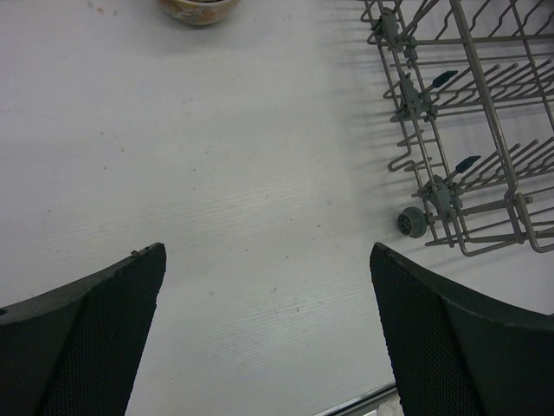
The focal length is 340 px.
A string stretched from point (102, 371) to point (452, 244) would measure 31.5 centimetres.
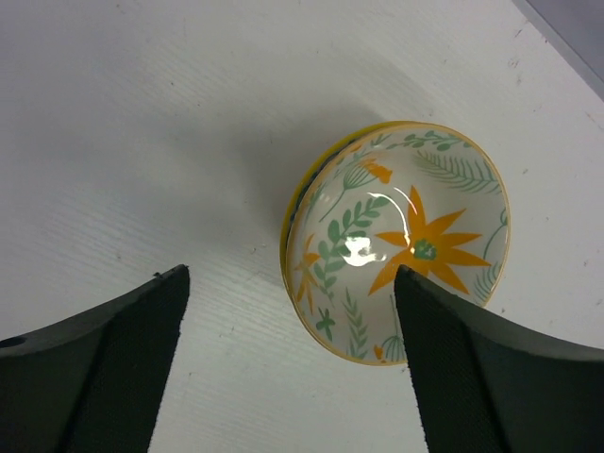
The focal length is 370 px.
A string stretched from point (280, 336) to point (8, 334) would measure 15.6 centimetres.
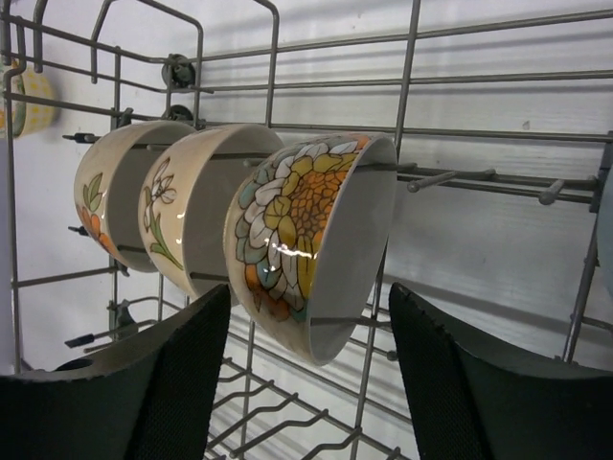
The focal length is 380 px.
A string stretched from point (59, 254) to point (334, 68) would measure 58.8 centimetres.
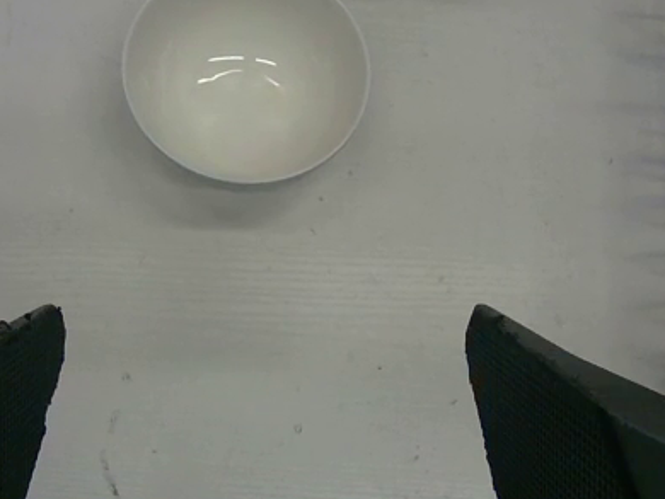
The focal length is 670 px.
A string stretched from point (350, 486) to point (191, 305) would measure 12.4 centimetres.
